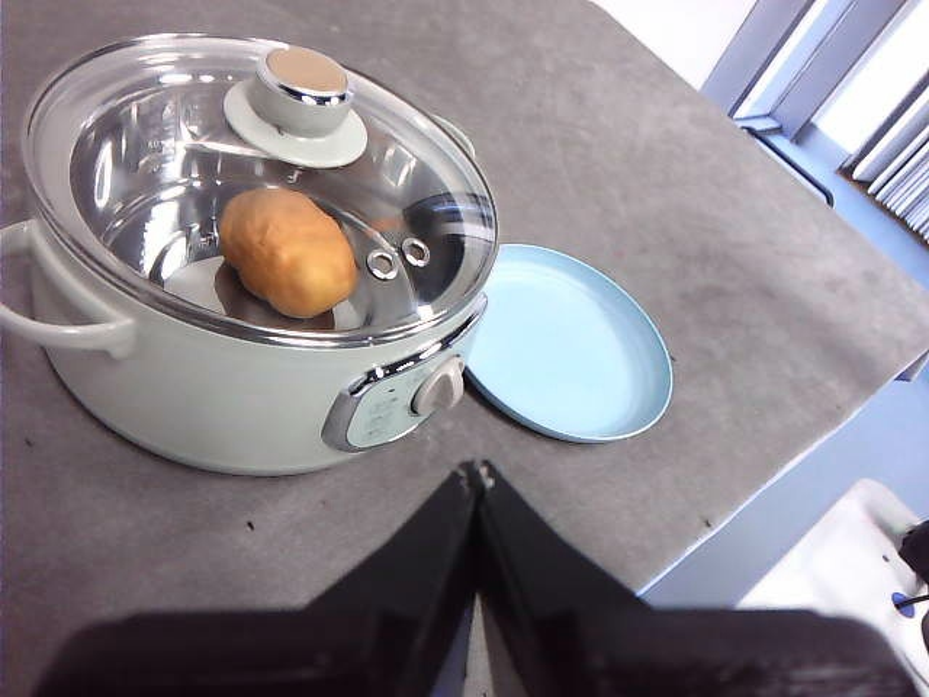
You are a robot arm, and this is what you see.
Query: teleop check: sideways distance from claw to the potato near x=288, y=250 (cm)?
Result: 10 centimetres to the left.
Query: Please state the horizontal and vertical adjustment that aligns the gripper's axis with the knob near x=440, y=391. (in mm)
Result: 19 millimetres to the left, then 74 millimetres down.
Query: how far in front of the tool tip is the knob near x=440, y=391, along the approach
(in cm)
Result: 21 centimetres.
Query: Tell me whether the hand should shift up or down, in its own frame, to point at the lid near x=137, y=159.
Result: Up.
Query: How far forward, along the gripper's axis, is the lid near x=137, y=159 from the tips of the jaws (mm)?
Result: 276 millimetres.
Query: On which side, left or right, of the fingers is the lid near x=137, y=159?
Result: Left.
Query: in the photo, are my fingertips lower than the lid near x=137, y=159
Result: Yes.
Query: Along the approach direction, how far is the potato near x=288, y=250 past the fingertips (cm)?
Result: 24 centimetres.
